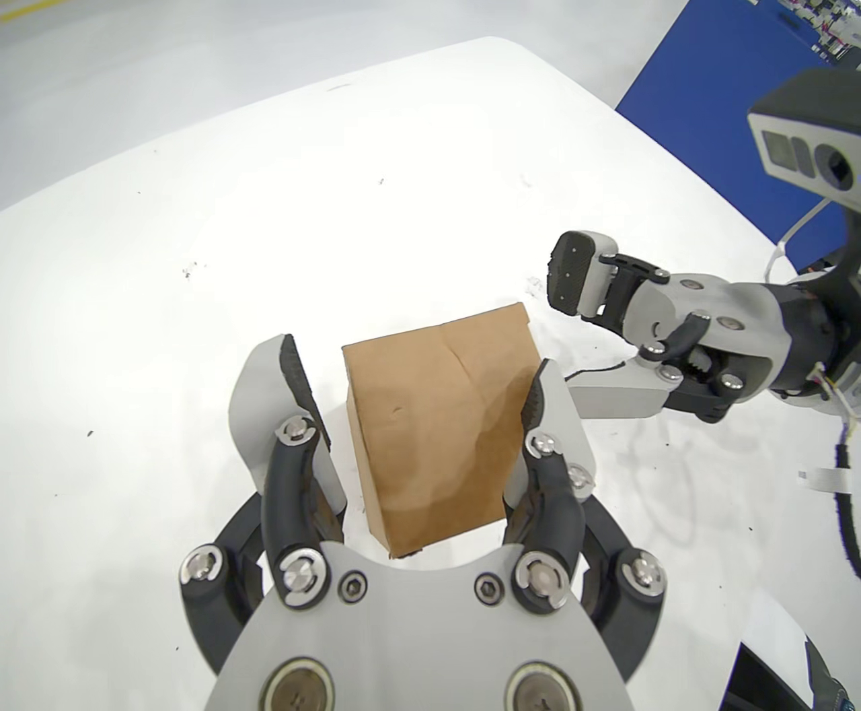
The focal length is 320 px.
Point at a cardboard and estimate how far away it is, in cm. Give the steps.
Pixel: (434, 400)
Opposite edges: (426, 328), (475, 527)
Size in the image = √((475 - 426)² + (527 - 328)²) = 205 px
True size ≈ 8.0 cm
Distance = focal length · true size / size in the image = 320 · 8.0 / 205 = 12.5 cm
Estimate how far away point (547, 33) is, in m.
2.137
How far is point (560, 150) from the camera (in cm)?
37.9
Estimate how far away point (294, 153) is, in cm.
27.9
